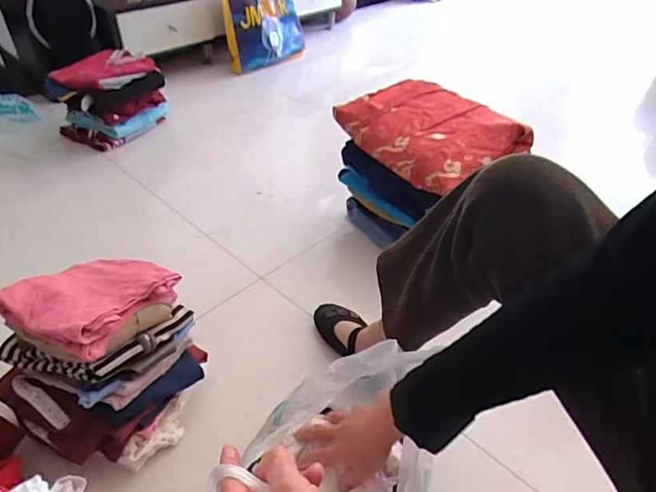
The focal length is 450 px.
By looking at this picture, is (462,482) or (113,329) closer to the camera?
(113,329)

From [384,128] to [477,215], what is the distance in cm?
53.8

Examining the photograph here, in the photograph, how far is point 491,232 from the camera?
518 millimetres

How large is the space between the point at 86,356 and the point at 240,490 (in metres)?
0.34

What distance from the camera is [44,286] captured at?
2.031ft

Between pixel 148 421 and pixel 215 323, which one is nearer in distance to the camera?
pixel 148 421

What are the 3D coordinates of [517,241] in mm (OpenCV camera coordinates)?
(207, -5, 518)

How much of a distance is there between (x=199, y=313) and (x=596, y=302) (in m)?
0.71

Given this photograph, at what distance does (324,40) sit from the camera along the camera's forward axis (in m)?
2.70

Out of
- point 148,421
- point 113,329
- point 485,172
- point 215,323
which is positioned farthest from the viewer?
point 215,323

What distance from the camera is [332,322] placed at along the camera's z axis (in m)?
0.85

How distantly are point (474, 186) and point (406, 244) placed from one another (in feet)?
0.57

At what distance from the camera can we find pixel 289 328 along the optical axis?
939 millimetres

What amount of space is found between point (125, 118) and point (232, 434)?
1207mm

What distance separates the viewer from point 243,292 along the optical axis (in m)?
0.96

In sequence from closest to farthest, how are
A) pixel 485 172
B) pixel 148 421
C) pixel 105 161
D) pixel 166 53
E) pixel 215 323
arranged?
pixel 485 172
pixel 148 421
pixel 215 323
pixel 105 161
pixel 166 53

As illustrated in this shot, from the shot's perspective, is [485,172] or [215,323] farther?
[215,323]

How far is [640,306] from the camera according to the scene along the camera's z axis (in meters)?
0.35

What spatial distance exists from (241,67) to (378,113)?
1.44m

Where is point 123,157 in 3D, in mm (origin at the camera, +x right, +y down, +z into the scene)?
(-687, -297, 1464)

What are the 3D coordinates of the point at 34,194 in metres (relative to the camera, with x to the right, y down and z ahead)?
(-1.019, -0.180, 1.488)

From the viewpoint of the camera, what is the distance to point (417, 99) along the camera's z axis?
1052 millimetres

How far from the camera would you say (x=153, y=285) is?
2.160 feet
